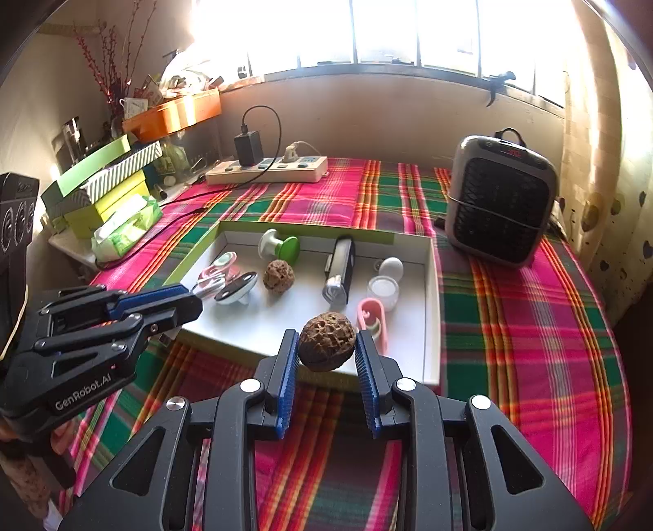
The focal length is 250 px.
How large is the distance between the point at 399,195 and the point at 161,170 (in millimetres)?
590

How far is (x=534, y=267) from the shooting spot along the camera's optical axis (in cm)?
23.3

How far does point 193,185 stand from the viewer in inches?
19.77

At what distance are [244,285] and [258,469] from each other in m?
0.150

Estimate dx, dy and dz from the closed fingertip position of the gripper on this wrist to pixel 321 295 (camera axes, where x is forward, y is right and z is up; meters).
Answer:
(0.101, -0.004, 0.016)

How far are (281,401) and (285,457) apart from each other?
3.94 inches

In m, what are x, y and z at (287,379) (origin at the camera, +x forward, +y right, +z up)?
(0.084, -0.013, -0.038)

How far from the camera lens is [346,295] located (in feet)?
0.690

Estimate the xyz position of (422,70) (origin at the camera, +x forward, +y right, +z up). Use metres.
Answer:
(0.373, 0.207, 0.432)

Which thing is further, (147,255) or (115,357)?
(147,255)

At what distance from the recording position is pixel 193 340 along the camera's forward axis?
0.579ft

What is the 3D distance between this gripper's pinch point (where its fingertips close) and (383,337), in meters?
0.064

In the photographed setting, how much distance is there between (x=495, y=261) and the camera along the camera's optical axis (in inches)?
9.25

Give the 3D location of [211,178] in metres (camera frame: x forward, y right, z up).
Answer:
(0.467, -0.239, 0.202)

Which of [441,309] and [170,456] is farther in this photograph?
[441,309]

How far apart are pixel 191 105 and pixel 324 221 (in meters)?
0.454

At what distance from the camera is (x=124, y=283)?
0.271m

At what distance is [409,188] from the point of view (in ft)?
1.268

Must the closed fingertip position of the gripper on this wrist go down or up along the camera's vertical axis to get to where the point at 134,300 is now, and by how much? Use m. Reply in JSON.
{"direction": "up", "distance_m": 0.020}

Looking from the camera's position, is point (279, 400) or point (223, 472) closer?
point (223, 472)

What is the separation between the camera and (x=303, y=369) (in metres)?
0.150

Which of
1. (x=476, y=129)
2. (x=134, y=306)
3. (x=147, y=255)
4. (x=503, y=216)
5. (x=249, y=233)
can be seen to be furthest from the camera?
(x=476, y=129)

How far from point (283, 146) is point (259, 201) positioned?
29.6cm

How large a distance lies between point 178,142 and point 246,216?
355 millimetres

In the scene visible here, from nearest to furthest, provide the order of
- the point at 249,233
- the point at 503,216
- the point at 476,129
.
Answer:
the point at 503,216, the point at 249,233, the point at 476,129

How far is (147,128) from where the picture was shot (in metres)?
0.420

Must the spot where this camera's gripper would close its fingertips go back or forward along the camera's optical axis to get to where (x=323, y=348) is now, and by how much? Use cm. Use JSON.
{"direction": "back", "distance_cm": 2.4}
